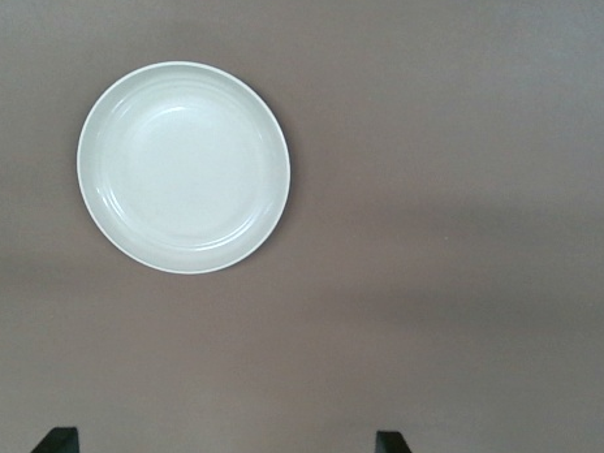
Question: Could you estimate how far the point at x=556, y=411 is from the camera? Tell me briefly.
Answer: The point at x=556, y=411 sits about 0.591 metres away.

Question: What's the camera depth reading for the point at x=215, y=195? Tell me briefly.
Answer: Estimated at 0.494 metres.

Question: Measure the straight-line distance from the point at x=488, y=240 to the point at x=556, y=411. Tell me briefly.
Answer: About 0.236 metres.

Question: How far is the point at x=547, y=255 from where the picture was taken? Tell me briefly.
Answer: It's about 0.537 metres away.

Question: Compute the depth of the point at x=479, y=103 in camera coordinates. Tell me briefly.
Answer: It's roughly 0.491 metres from the lens.

